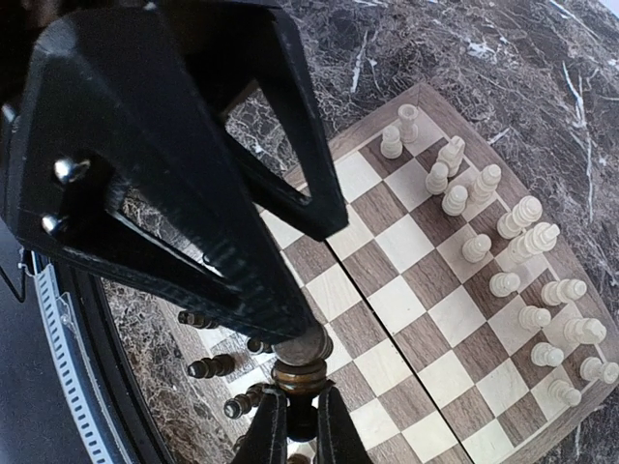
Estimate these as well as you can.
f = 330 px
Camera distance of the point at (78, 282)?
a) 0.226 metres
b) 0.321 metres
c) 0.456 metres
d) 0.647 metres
b) 0.321 metres
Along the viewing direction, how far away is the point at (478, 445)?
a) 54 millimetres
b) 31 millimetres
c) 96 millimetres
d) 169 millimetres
d) 169 millimetres
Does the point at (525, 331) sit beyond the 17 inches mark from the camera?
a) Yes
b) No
b) No
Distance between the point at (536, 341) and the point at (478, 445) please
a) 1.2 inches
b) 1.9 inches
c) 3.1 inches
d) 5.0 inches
c) 3.1 inches
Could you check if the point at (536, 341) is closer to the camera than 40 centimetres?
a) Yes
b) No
a) Yes
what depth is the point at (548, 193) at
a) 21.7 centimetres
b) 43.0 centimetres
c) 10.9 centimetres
a) 21.7 centimetres
